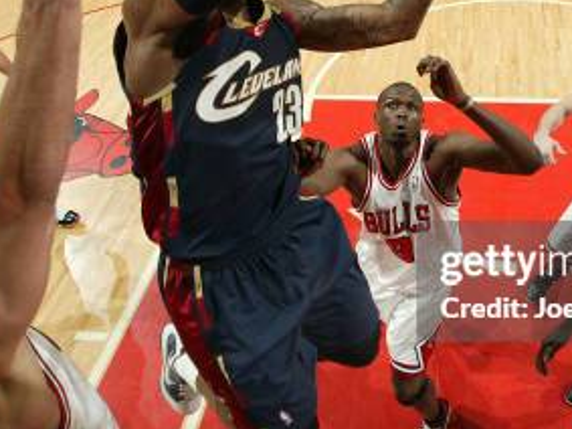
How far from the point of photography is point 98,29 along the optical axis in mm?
7690

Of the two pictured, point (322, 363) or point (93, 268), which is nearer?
point (322, 363)

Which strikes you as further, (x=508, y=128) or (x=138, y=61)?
(x=508, y=128)

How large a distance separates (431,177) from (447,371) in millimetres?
1173

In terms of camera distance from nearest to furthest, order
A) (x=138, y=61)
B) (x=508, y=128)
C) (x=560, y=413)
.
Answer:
(x=138, y=61) < (x=508, y=128) < (x=560, y=413)

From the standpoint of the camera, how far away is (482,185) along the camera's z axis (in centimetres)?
518

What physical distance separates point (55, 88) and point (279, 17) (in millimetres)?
1459

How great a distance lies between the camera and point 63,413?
179 cm

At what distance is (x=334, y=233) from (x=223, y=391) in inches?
27.6

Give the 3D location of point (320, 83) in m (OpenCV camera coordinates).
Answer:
(0.29, -1.11, 6.54)

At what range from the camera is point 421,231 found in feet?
11.2

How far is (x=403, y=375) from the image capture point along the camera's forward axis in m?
3.33

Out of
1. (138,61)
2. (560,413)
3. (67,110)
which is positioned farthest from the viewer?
(560,413)

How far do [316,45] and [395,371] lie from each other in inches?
58.1

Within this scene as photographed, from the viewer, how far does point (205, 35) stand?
235 centimetres

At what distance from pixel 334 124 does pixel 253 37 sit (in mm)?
3514

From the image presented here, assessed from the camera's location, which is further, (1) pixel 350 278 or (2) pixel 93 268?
(2) pixel 93 268

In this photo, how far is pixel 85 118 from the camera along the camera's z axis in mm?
6260

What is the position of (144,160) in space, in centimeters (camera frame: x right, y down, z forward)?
(-46, -18, 254)

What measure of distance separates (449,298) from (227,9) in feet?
7.35

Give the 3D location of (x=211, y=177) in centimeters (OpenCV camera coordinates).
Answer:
(-24, -12, 254)

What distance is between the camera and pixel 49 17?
1.19m

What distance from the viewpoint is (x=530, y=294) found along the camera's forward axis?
4319 mm
